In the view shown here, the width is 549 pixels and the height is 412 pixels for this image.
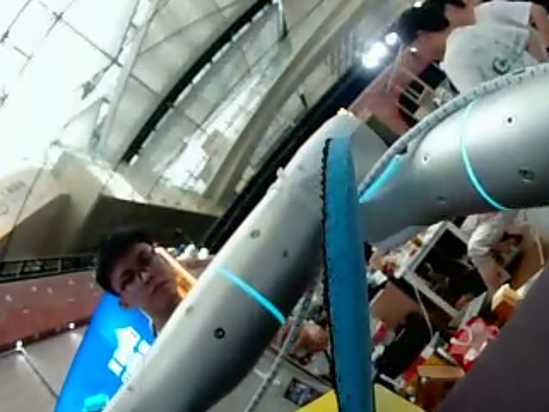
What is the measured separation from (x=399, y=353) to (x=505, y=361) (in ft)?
5.785

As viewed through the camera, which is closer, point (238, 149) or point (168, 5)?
point (168, 5)

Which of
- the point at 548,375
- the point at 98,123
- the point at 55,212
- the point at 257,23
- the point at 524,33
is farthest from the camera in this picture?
the point at 257,23

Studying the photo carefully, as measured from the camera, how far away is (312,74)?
286.20 inches

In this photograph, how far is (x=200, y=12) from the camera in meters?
5.321

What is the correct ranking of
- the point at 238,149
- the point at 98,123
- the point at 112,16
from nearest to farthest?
1. the point at 112,16
2. the point at 98,123
3. the point at 238,149

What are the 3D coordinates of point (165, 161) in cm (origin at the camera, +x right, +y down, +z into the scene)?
(-213.0, -88.1, 671.4)

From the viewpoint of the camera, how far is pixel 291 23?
654.6cm

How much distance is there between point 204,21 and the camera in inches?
217.62

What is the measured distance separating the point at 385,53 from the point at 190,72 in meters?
4.057

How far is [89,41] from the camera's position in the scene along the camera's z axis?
13.157ft

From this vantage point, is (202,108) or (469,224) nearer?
(469,224)

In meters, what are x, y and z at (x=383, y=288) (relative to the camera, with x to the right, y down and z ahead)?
(0.815, 0.615, 2.563)

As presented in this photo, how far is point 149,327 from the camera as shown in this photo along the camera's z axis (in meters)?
1.271

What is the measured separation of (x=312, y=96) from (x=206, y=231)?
378.2 cm

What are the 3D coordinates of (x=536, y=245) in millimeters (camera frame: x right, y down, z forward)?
(1905, 245, 2132)

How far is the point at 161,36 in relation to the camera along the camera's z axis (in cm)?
507.0

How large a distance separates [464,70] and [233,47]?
5785mm

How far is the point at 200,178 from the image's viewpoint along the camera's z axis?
745.2cm

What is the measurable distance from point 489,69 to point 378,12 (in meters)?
6.343

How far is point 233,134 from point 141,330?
6347 mm

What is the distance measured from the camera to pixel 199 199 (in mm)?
7457

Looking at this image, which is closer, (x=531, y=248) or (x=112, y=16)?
(x=531, y=248)
